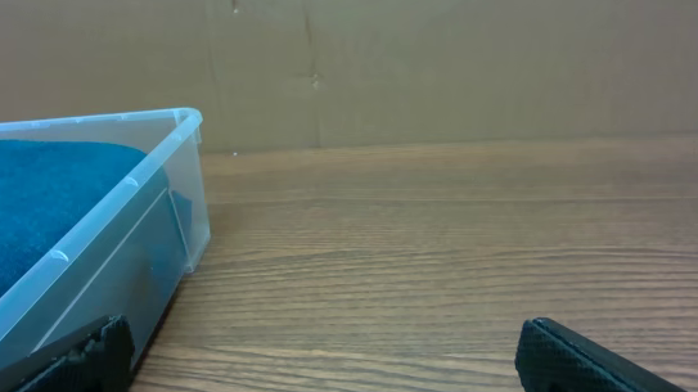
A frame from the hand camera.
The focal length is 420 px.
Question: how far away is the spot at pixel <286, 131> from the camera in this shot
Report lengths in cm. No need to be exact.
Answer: 64

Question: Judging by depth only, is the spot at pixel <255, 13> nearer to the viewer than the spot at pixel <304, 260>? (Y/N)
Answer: N

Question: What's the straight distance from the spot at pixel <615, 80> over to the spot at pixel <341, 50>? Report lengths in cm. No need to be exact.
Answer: 37

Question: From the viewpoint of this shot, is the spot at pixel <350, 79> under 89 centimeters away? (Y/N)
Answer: Y

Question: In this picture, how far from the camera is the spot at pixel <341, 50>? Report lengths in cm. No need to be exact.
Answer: 58

